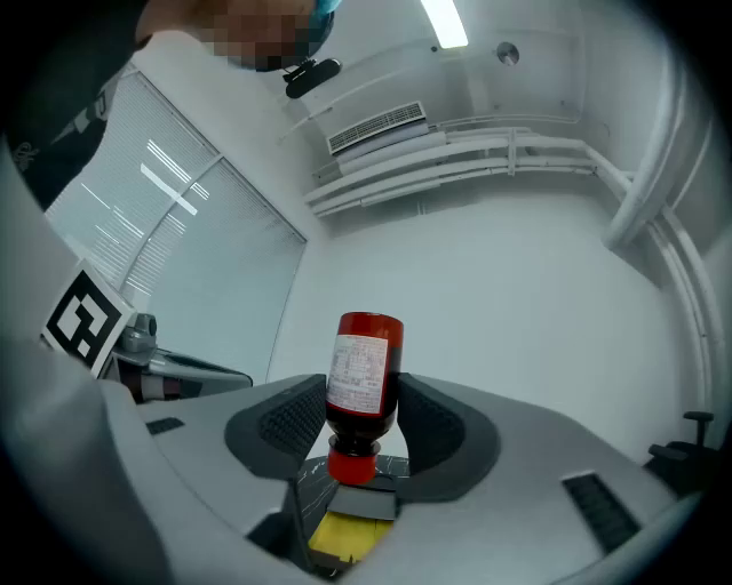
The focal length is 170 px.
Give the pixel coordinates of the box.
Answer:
[342, 535]

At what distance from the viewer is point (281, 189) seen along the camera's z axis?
4.855ft

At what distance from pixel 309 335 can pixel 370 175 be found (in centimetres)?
157.4

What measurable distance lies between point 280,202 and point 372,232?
0.97m

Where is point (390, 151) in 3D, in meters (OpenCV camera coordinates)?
(0.216, -1.233, 1.280)

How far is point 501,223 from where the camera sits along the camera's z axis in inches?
46.69

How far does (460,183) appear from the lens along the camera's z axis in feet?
5.27

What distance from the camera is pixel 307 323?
5.133 ft

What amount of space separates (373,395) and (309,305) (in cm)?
167.8

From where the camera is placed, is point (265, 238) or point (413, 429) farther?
point (265, 238)

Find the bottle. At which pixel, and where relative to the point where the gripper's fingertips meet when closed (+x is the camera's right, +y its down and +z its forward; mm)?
(364, 376), offset (6, -7, -21)

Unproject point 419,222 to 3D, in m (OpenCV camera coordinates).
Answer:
(0.515, -0.664, 1.578)

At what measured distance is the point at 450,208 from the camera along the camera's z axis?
58.92 inches

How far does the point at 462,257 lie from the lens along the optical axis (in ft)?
3.98

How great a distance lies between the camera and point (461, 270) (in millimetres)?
1173

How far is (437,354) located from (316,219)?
72.94 inches

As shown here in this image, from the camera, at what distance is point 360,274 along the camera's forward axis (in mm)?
1575

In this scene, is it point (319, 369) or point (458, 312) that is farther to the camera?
point (319, 369)
